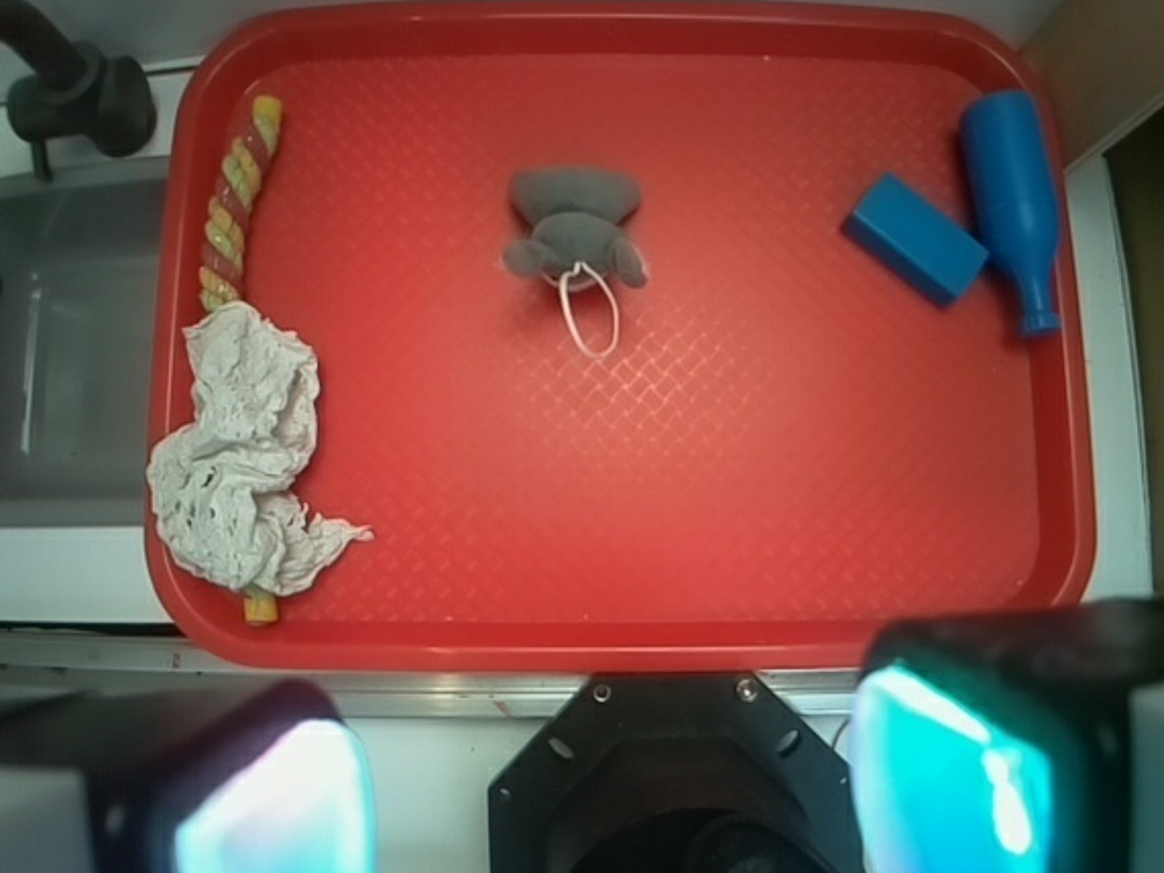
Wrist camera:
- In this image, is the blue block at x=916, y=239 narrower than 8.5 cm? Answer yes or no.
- yes
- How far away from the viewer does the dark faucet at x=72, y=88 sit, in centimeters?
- 28.8 cm
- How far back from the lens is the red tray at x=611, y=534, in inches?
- 12.1 in
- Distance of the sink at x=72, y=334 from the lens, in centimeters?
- 31.8 cm
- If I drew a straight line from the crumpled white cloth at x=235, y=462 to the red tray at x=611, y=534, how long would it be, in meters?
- 0.167 m
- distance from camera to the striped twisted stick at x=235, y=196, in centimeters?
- 30.7 cm
